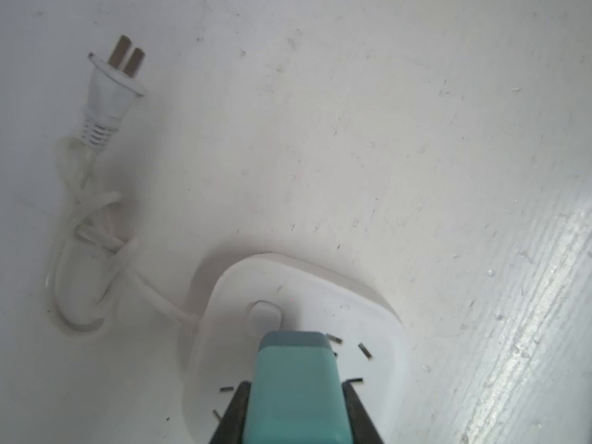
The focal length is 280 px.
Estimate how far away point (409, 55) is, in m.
0.144
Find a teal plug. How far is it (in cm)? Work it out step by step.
Location: (297, 430)
Opposite edges: (247, 410), (346, 410)
Size in pixels = 346 - 247 = 99 px
Real size ~ 2.5 cm
Distance from the camera = focal length * real size / size in pixels = 280 * 2.5 / 99 = 7.1 cm
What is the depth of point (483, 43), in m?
0.138
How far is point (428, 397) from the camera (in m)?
0.147
